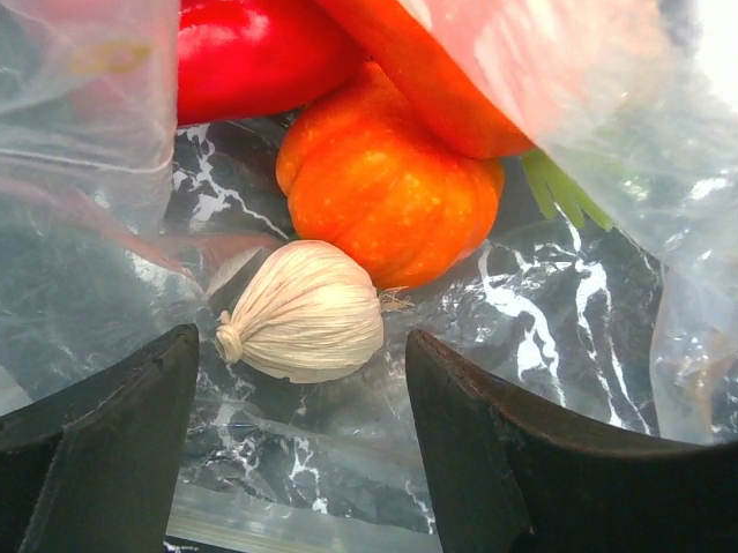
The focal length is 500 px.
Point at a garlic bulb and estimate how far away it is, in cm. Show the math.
Pixel: (300, 328)
Edges: (266, 373), (355, 263)
Span in pixels = sqrt((355 - 266)^2 + (373 - 263)^2) = 141 px
Physical span ≈ 3.9 cm
Depth = focal length * physical span / span in pixels = 500 * 3.9 / 141 = 13.8 cm
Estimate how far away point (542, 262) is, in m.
0.24
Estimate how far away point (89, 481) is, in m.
0.08
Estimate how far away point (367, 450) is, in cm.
21.6
